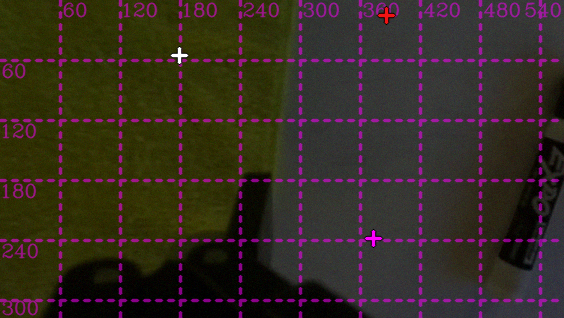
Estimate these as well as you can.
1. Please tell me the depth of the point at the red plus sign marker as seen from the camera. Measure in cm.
26.4
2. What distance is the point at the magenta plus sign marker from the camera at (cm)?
29.4
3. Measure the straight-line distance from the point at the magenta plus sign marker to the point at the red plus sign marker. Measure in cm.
10.6
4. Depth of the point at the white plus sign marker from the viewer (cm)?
24.6
